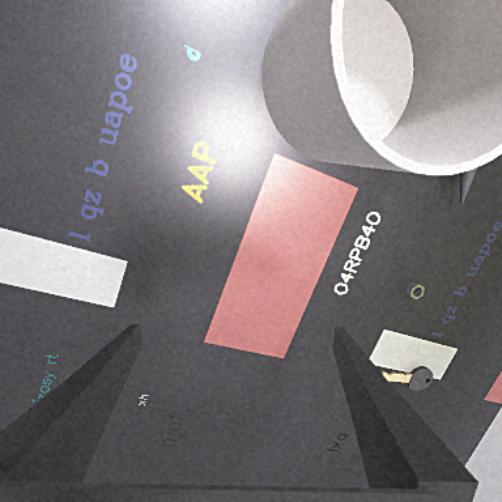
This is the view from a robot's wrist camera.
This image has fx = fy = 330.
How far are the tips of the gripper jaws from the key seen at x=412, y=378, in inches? ~6.2 inches
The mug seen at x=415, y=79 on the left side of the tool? no
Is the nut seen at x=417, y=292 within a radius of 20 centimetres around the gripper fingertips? yes
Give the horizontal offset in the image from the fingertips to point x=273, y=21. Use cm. right by 1.7 centimetres
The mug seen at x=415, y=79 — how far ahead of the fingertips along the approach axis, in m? ~0.057 metres
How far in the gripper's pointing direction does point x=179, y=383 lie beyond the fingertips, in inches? ~1.1 inches
